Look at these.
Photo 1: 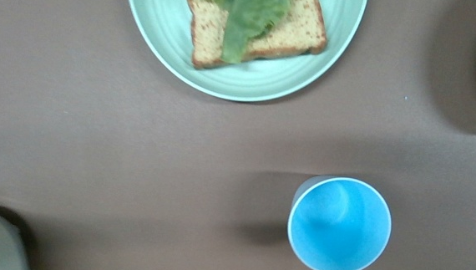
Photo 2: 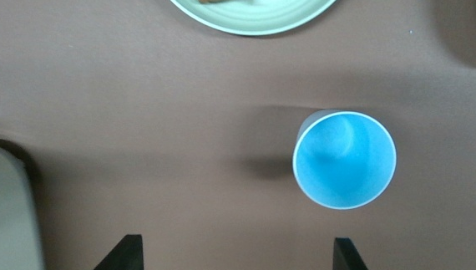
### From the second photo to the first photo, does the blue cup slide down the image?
yes

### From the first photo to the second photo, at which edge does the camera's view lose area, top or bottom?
top

